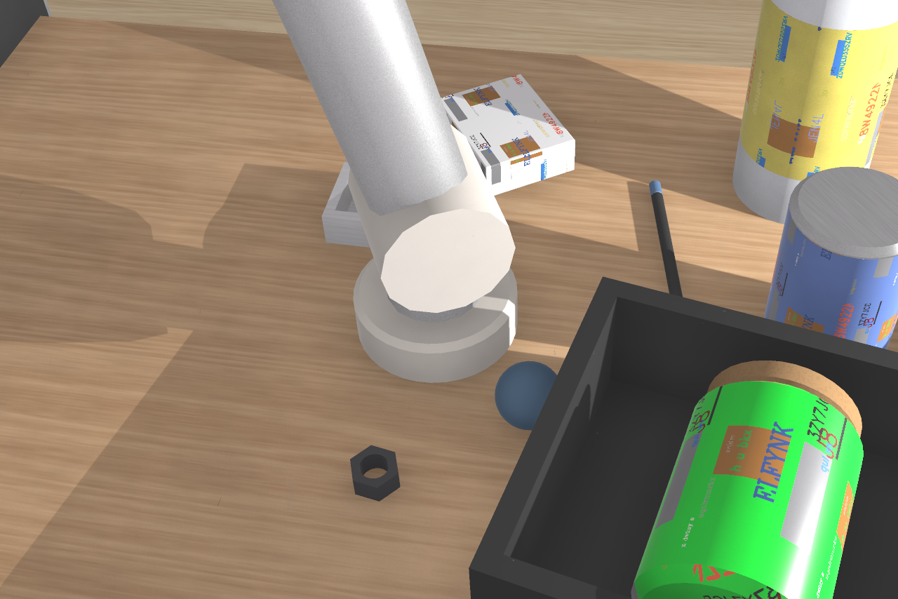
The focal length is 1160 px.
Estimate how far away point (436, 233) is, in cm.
62.3
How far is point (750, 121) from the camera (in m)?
0.76
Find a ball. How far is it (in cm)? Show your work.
Location: (523, 393)
Edge pixels: (507, 422), (535, 361)
Apparent size = √((535 - 507)² + (422 - 361)²) = 67 px
Actual size ≈ 3.8 cm
Depth = focal length × actual size / apparent size = 1160 × 3.8 / 67 = 65.8 cm
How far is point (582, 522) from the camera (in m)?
0.63
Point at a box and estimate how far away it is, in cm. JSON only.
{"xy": [511, 133], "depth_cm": 82.3}
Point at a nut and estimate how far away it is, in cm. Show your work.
Location: (372, 461)
Edge pixels: (371, 445), (379, 501)
Apparent size = √((379 - 371)² + (501 - 445)²) = 57 px
Actual size ≈ 3.2 cm
Depth = focal length × actual size / apparent size = 1160 × 3.2 / 57 = 65.1 cm
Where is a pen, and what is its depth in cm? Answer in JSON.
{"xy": [665, 239], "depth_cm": 77.1}
